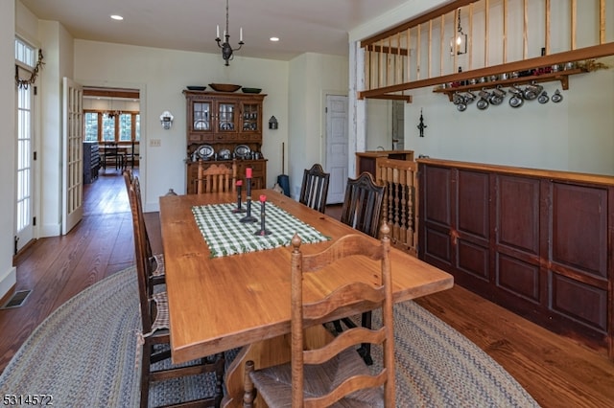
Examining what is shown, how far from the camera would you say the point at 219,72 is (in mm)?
6797

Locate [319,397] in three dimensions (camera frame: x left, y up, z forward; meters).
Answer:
(-0.04, -0.57, 1.10)

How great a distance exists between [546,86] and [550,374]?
3304 millimetres

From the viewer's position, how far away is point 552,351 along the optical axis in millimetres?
2289

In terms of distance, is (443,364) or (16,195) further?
(16,195)

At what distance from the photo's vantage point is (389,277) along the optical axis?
119 cm

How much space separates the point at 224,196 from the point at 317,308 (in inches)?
94.4

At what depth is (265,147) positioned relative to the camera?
7285mm

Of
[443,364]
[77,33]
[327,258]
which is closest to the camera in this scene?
[327,258]

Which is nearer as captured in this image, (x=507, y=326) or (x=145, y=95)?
(x=507, y=326)

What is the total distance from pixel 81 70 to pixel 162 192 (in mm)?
2284

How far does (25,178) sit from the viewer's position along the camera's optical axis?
4.45 m

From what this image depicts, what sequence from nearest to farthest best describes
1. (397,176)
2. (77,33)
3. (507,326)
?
(507,326)
(397,176)
(77,33)

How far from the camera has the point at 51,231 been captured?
493cm

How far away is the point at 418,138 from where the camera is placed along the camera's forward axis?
6.03 m

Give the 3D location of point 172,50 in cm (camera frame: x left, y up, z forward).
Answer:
(231, 264, 642)

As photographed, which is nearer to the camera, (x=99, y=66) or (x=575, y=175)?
(x=575, y=175)

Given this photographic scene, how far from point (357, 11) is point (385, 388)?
4.33 m

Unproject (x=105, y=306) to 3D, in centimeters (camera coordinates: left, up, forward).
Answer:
(155, -79, 287)

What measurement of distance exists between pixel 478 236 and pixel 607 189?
40.7 inches

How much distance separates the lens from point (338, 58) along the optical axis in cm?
689

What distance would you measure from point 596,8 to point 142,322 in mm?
4712

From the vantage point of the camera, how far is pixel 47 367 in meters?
2.09
